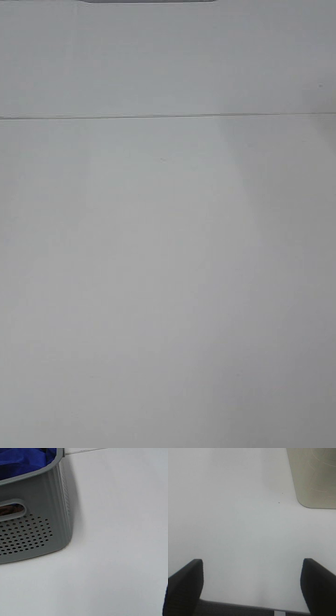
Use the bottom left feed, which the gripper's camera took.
You're trying to reach the grey basket at <11, 534>. Move left or right?
A. right
B. left
B. left
How far is the grey basket at <11, 534> in front of your fingers, counting only the gripper's forward direction?
A. 26.0cm
B. 13.8cm
C. 49.2cm
D. 93.0cm
A. 26.0cm
